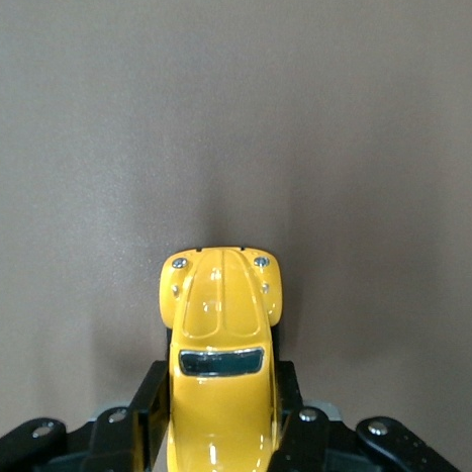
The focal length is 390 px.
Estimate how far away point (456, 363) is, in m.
0.177
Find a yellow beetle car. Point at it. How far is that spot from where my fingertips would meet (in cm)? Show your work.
Where the fingertips would meet: at (222, 381), depth ≈ 16.4 cm
Yellow beetle car: at (219, 292), depth ≈ 14.6 cm
Forward = object depth - fingertip depth = 14.6 - 16.4 = -1.8 cm
Right of the fingertips ≈ 0.0 cm
Down from the fingertips ≈ -4.0 cm
Distance = √(forward² + right² + down²) = √((-1.8)² + 0.0² + (-4.0)²) = 4.4 cm
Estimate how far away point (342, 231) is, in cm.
17.1
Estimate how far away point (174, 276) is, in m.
0.150
